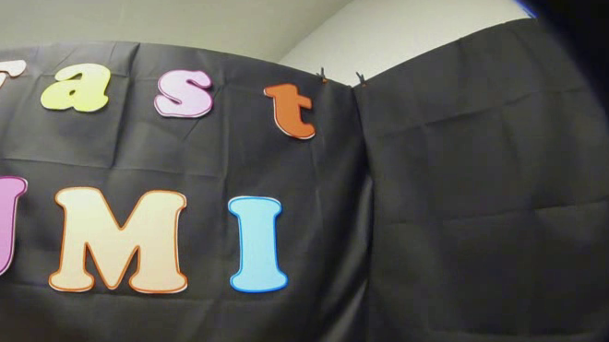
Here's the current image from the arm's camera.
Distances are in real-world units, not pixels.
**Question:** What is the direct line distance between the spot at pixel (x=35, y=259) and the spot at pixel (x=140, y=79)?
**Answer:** approx 662 mm

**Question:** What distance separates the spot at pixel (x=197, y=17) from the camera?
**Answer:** Somewhere near 1735 mm.

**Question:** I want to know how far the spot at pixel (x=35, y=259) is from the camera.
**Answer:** Roughly 438 mm from the viewpoint.

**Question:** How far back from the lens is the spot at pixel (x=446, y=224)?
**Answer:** Approximately 872 mm.

